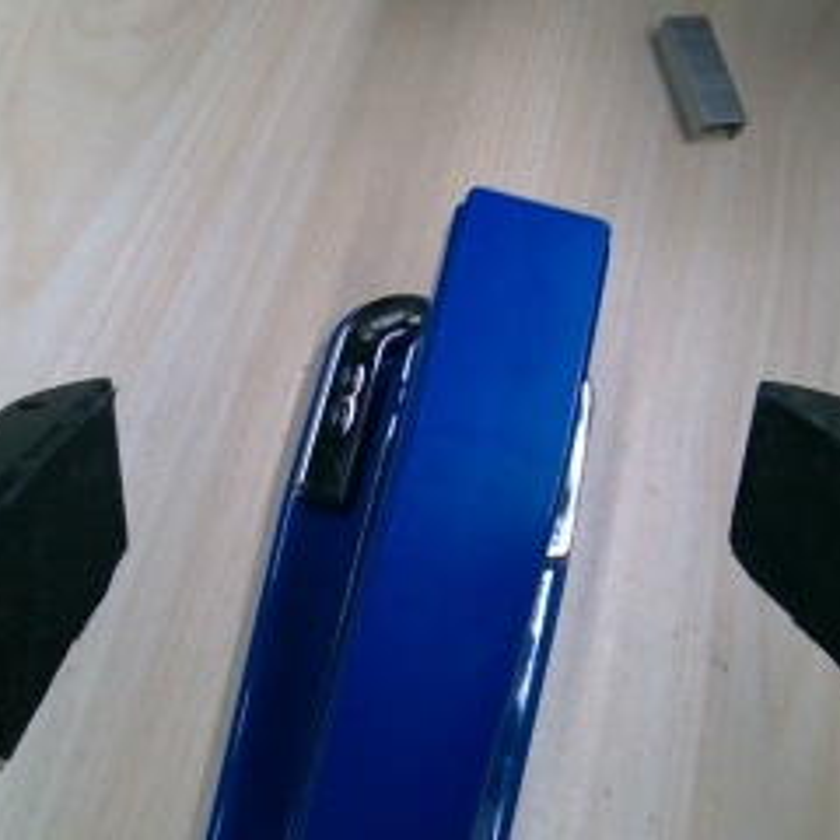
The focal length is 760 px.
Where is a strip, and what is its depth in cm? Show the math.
Pixel: (698, 71)
Opposite edges: (670, 87), (726, 66)
Size in the image = √((726 − 670)² + (87 − 66)²) = 60 px
True size ≈ 1.5 cm
Depth = focal length × true size ÷ size in the image = 760 × 1.5 ÷ 60 = 19.0 cm
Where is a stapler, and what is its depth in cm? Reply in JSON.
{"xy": [425, 579], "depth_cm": 10.3}
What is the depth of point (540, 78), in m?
0.201
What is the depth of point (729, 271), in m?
0.186
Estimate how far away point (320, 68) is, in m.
0.196
